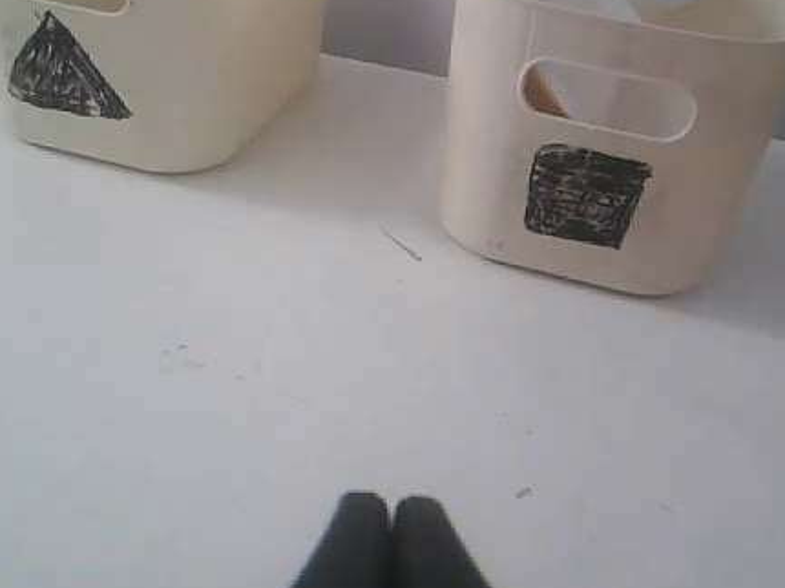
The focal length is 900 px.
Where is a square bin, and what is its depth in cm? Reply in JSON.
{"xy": [722, 154], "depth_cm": 40.5}
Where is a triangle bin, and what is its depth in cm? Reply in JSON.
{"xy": [212, 42], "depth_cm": 49.2}
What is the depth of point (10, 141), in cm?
55.4
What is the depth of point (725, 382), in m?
0.43
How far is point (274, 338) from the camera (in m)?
0.41
